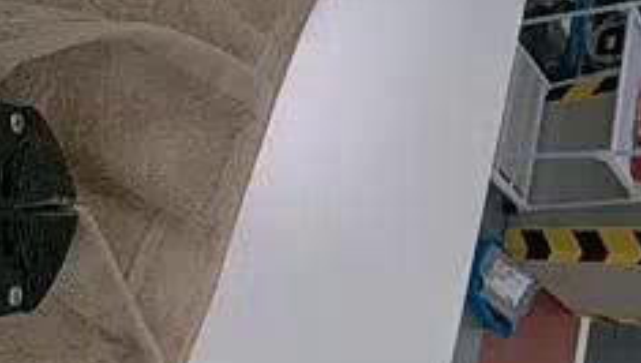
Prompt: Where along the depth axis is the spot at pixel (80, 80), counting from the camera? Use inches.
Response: 9.5 inches

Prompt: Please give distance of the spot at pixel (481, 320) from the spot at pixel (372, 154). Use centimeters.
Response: 186.3 centimeters

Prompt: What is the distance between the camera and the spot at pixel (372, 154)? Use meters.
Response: 0.420 meters

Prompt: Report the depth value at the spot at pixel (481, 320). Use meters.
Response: 2.131 meters

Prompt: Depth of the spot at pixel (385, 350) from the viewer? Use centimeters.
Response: 41.8 centimeters

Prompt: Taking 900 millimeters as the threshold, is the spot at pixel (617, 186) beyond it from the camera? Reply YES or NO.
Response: YES

